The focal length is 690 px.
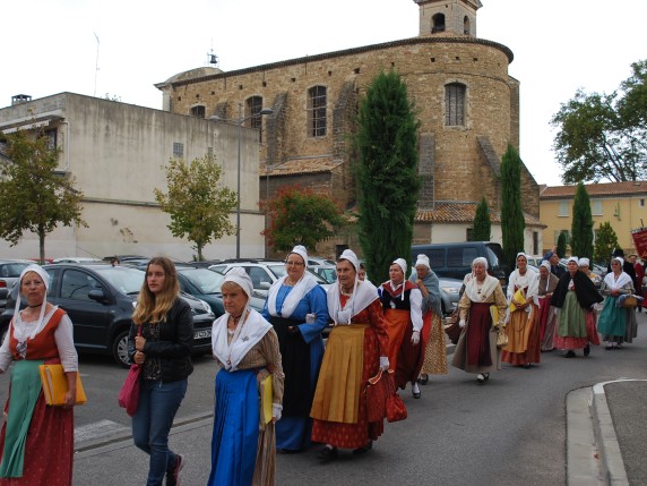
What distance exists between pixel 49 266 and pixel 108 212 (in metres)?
20.1

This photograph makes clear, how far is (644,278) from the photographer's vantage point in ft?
74.9

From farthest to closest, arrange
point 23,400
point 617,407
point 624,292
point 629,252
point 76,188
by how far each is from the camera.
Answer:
point 629,252
point 76,188
point 624,292
point 617,407
point 23,400

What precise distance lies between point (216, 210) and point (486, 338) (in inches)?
834

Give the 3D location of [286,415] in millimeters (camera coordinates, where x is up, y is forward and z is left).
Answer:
(-1597, 6410, 341)

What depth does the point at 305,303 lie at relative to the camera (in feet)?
20.4

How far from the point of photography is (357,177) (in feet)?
51.2

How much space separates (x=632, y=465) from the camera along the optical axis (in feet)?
17.8

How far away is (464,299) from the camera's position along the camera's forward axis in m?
10.1

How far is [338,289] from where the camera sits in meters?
6.33

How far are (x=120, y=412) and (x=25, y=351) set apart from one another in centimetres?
378

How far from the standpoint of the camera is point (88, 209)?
3061cm

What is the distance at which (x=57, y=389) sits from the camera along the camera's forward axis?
4324 millimetres

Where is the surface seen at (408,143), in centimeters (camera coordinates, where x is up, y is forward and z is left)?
(225, 1555, -193)

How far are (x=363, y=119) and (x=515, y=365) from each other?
6865mm

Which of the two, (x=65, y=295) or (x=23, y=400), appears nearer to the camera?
(x=23, y=400)

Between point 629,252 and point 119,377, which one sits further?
point 629,252

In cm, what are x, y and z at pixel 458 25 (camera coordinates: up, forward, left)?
(1552, 4908, -966)

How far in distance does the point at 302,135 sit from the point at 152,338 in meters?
43.2

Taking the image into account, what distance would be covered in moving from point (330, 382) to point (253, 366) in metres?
1.78

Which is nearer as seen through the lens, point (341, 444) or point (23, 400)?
point (23, 400)

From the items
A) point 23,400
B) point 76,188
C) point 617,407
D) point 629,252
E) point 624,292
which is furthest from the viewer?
point 629,252

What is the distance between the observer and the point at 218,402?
4.50m
